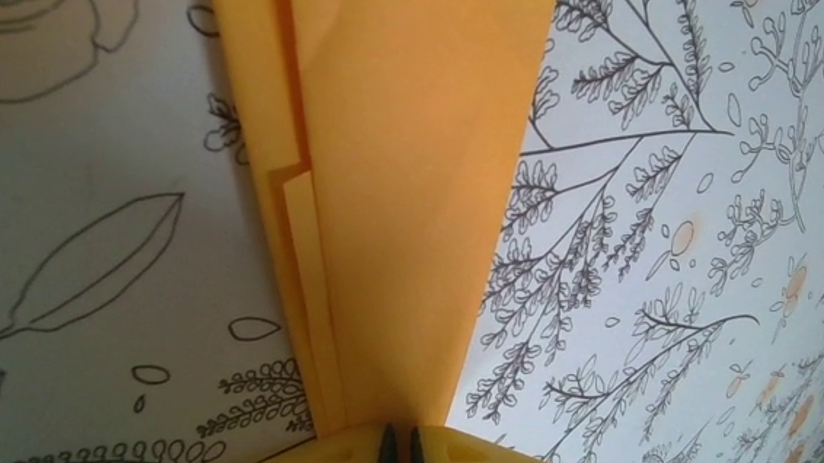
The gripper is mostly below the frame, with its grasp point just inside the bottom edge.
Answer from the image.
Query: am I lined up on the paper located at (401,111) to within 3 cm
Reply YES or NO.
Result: NO
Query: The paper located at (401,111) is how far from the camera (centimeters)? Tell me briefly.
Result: Somewhere near 7.1 cm.
